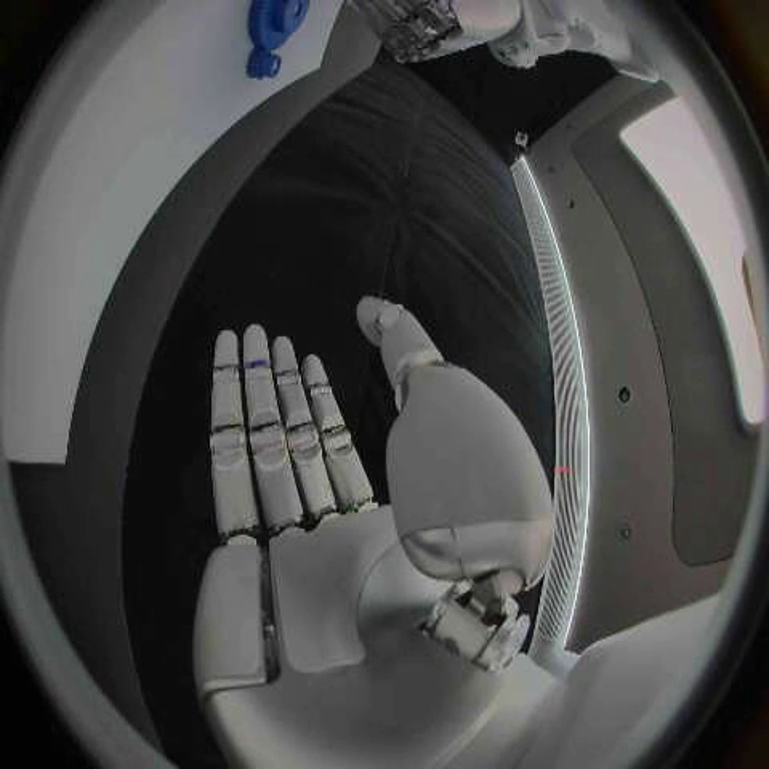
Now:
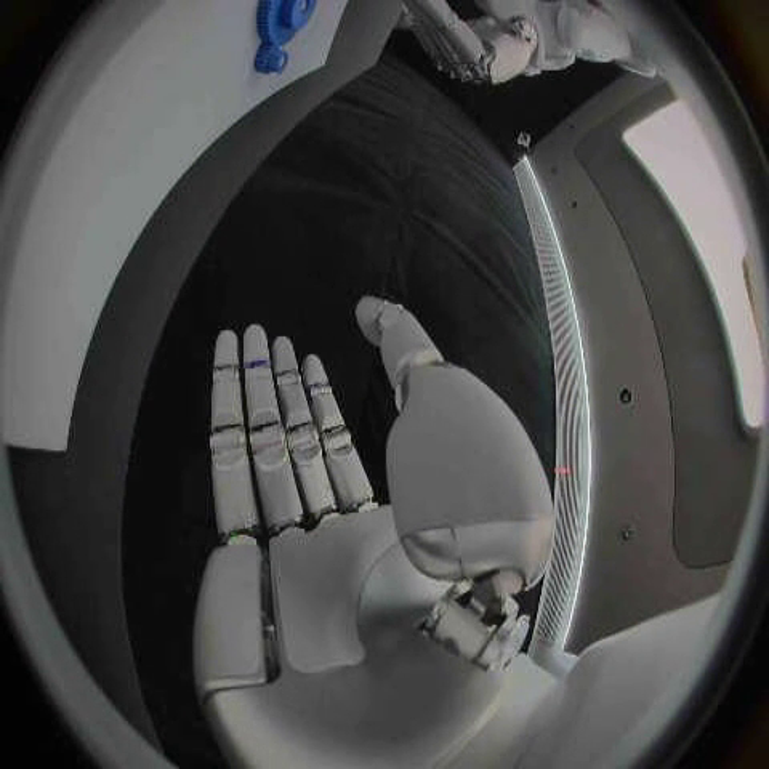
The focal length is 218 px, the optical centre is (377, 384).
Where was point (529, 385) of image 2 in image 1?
[528, 385]
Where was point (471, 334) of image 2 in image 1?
[470, 334]
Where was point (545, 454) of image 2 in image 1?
[545, 453]
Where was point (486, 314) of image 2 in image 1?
[484, 315]
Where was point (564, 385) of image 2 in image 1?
[562, 384]
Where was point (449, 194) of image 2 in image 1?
[447, 195]
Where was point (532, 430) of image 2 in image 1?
[532, 429]
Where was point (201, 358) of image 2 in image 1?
[200, 358]
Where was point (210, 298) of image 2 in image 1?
[210, 299]
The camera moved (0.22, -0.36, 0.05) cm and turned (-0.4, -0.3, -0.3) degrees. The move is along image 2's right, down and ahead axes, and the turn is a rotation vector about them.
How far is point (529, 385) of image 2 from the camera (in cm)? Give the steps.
Match in image 1: (528, 385)
Lens distortion: too large to triangulate
Estimated depth ≈ 101.1 cm
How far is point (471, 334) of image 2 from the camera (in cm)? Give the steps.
Match in image 1: (470, 334)
Lens distortion: small
With the camera's turn undone = (470, 334) rotated by (0.4, 0.3, 0.3) degrees = (472, 333)
Shift in x = 472 − 471 = 1 px, too small to triangulate
Estimated depth ≈ 82.3 cm
